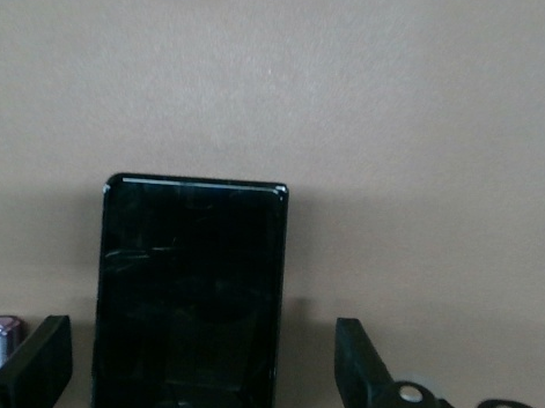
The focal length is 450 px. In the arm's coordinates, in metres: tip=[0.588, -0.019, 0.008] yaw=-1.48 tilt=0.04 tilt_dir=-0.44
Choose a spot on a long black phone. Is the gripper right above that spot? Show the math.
Long black phone: at (191, 298)
Going straight down, the gripper lands at: (204, 328)
Offset right in the image ~ -0.004 m
Offset up in the image ~ 0.011 m
Image right, in the arm's axes = (cos(yaw), sin(yaw)) = (cos(-1.48), sin(-1.48)) = (0.091, -0.996)
Image up, in the arm's axes = (-sin(yaw), cos(yaw)) = (0.996, 0.091)
Move = offset right * image right + offset up * image up = -0.004 * (0.091, -0.996) + 0.011 * (0.996, 0.091) = (0.011, 0.005) m
Goal = tip + move = (0.588, -0.019) + (0.011, 0.005) = (0.599, -0.014) m
Length of the move = sqrt(0.011**2 + 0.005**2) = 0.012 m
Lined up (within 0.02 m)? 0.012 < 0.02, so yes
